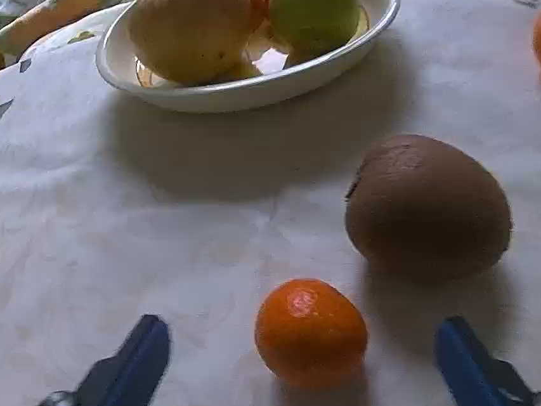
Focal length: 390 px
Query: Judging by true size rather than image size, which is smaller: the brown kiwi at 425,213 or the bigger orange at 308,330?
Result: bigger orange
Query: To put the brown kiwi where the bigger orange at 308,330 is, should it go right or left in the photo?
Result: left
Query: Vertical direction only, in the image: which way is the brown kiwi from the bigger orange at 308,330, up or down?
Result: up
